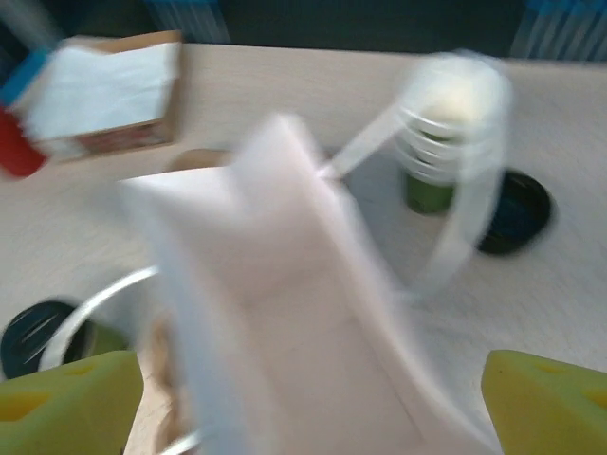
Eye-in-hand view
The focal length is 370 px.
approach-axis distance from fingertips to the black lid at pixel [26, 336]: 198 mm.
the black lid at pixel [26, 336] lateral position vs fingertips: 266 mm left.
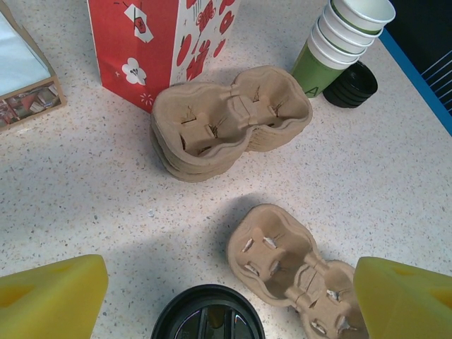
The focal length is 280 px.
approach-axis distance from fingertips to the round black plastic lid at pixel [207, 311]: 67 mm.
the round black plastic lid at pixel [207, 311] lateral position vs fingertips: 16 mm left.
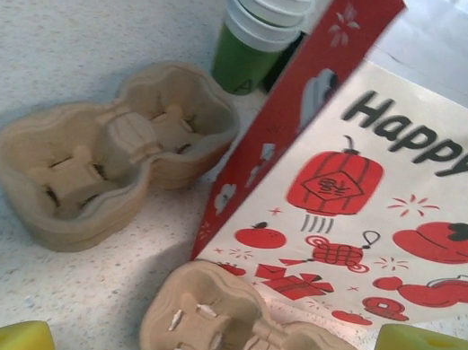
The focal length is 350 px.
approach-axis distance from fingertips to the cup at pixel [251, 44]: 344 mm.
the cup at pixel [251, 44] lateral position vs fingertips: 38 mm right.
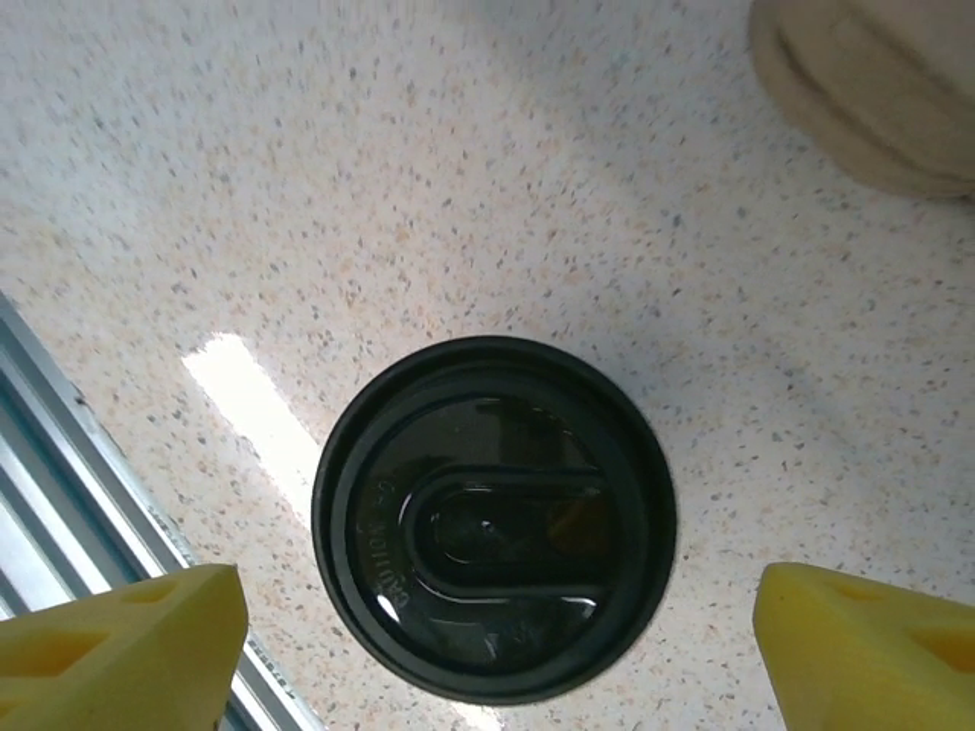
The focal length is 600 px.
approach-axis distance from fingertips to the black lid: 38 mm.
